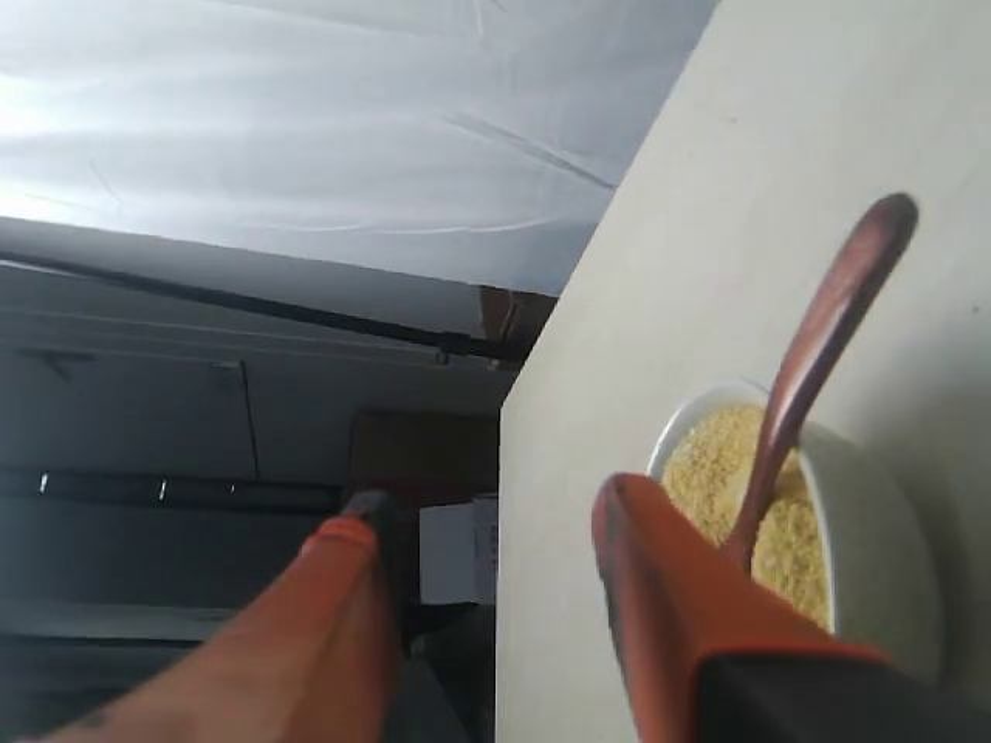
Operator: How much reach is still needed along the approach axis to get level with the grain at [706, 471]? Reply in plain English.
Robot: Around 123 millimetres forward.
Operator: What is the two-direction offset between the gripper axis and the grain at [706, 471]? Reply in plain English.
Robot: To line the gripper up with the grain at [706, 471] in its own frame, it should move 71 millimetres to the right and 57 millimetres down.
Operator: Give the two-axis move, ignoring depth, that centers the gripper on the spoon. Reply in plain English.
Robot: I'd say 76 millimetres to the right and 32 millimetres up.
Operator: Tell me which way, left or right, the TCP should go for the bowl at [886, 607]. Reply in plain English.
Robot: right
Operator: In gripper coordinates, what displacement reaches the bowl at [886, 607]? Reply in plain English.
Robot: Measured from the fingertips in the gripper's frame, the bowl at [886, 607] lies 94 millimetres to the right, 52 millimetres down and 50 millimetres forward.
